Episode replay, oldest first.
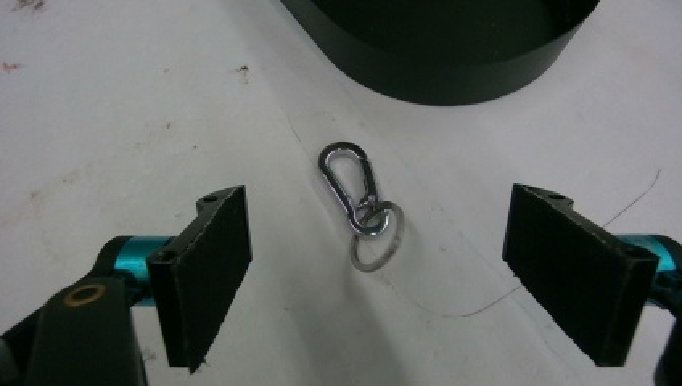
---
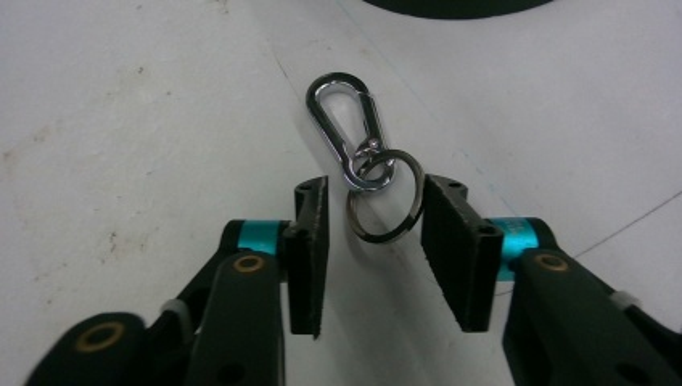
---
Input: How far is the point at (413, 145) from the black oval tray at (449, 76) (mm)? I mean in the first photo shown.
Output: About 35 mm.
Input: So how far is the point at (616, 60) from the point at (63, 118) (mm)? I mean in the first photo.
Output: approx 295 mm
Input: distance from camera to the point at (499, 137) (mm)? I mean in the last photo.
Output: Roughly 117 mm from the viewpoint.
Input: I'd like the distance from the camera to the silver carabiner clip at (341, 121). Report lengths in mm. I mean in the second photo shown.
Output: Roughly 129 mm.
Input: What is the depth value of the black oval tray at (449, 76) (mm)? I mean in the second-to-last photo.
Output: Roughly 155 mm from the viewpoint.
